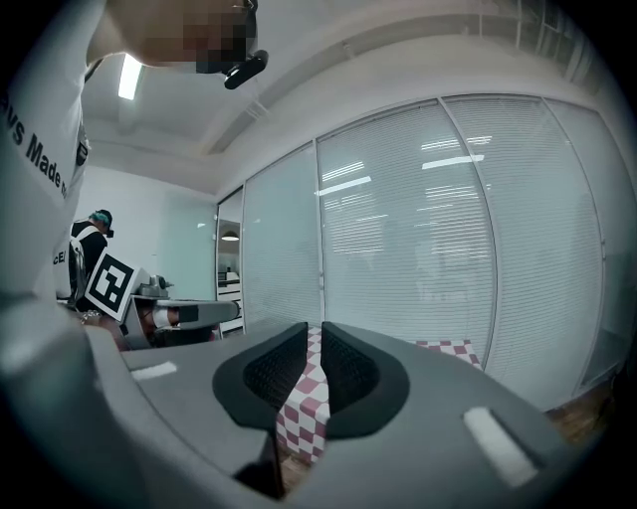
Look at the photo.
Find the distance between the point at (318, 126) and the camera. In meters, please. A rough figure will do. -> about 1.3 m
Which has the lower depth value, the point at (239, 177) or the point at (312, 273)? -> the point at (312, 273)
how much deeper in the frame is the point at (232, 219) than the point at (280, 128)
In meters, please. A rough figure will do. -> about 0.8 m
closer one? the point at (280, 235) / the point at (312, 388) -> the point at (312, 388)
